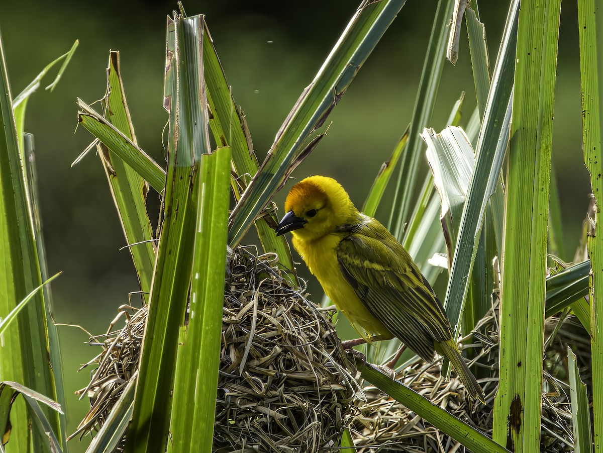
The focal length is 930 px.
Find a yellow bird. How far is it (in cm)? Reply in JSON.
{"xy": [369, 274], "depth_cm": 41.5}
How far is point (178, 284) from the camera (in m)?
0.28
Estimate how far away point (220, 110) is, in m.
0.34
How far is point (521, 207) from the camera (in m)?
0.31
